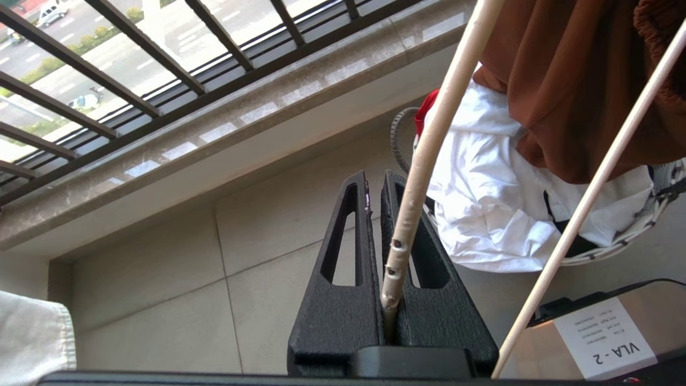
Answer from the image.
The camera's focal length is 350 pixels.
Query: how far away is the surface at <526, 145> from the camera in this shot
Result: 50.7 centimeters
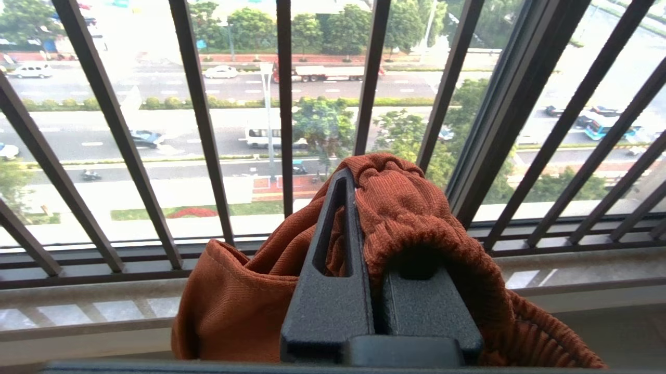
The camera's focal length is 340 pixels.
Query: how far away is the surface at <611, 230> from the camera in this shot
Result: 100.0 centimeters
